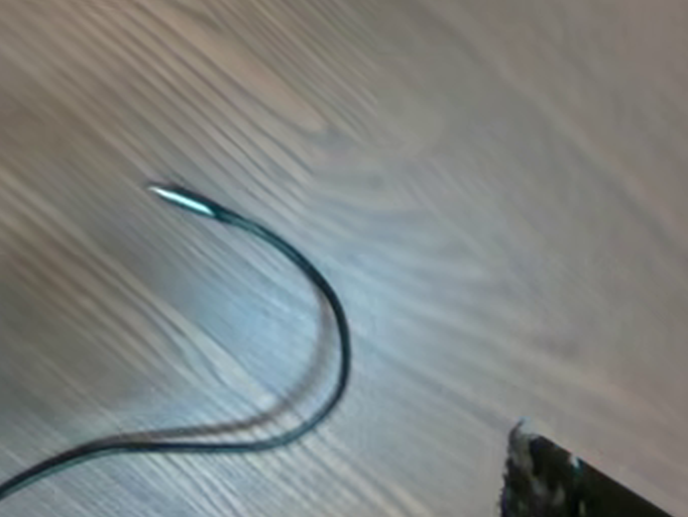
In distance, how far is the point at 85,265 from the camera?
0.973 ft

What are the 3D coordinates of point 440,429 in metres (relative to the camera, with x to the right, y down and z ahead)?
(0.049, 0.088, 0.356)

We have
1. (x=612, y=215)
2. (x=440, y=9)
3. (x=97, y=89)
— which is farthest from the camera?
(x=612, y=215)

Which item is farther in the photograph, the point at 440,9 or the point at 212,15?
the point at 440,9

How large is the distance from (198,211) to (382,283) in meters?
0.102

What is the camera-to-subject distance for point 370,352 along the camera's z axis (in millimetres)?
343

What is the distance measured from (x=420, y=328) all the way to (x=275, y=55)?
0.160 meters

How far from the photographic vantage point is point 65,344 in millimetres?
293

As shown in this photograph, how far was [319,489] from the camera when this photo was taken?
0.333 meters

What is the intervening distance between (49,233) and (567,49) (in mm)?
301

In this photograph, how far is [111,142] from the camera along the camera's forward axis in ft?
0.991

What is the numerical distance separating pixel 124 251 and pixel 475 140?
7.73 inches

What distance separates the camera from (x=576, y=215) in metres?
0.387

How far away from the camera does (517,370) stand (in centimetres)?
37.2

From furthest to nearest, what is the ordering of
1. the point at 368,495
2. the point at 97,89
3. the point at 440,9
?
1. the point at 440,9
2. the point at 368,495
3. the point at 97,89

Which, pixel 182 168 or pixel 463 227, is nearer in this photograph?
pixel 182 168

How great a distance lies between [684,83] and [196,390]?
33.6cm

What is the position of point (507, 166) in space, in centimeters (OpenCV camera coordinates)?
(8.8, -5.1, 37.4)

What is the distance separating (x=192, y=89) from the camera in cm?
31.6

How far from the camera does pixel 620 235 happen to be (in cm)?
39.7

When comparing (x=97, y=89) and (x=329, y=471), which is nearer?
(x=97, y=89)

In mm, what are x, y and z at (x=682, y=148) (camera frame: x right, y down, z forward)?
(197, -65, 413)

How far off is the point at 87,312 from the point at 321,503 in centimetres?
15.0
